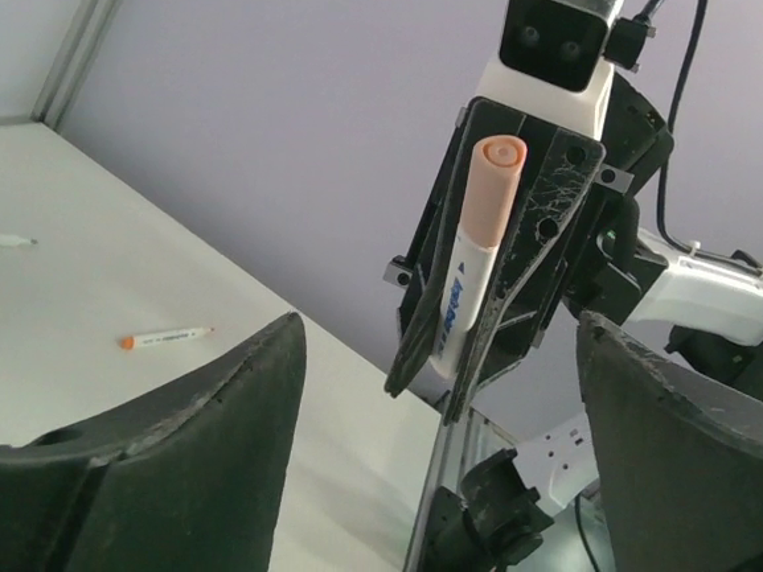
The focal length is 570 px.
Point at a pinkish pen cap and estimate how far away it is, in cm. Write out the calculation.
Pixel: (500, 149)
Endpoints: (467, 183), (513, 195)
Apparent span = sqrt((513 - 467)**2 + (195 - 183)**2) = 48 px
Real span ~ 1.2 cm
Distance from the camera = focal length * real span / apparent span = 570 * 1.2 / 48 = 14.2 cm
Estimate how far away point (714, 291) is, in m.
0.425
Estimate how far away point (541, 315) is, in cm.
24.9
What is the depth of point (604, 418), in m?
0.122
